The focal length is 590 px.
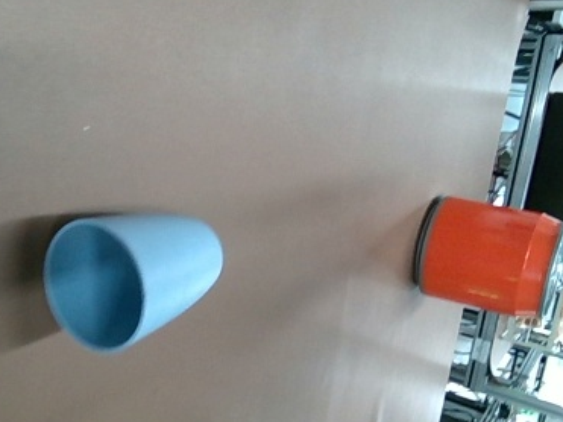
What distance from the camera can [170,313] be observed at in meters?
0.33

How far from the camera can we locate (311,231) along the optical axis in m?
0.65

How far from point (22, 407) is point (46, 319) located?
0.06 metres

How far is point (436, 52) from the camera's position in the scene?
2.939ft

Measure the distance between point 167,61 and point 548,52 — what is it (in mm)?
1784

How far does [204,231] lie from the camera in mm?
383

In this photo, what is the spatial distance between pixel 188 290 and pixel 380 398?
0.74m

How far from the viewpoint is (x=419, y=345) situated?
1149 millimetres

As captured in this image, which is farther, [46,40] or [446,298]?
[446,298]

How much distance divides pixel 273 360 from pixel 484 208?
53.2 cm

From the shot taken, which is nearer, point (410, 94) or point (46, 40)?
point (46, 40)

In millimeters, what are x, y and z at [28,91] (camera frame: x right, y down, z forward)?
(-137, -64, 310)

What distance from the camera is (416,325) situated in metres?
1.10

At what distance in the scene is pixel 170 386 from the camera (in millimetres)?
465

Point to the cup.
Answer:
(132, 280)

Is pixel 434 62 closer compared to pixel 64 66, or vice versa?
pixel 64 66

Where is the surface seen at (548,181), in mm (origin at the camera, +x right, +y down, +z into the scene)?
(842, -90, 1960)

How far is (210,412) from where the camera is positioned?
524 millimetres
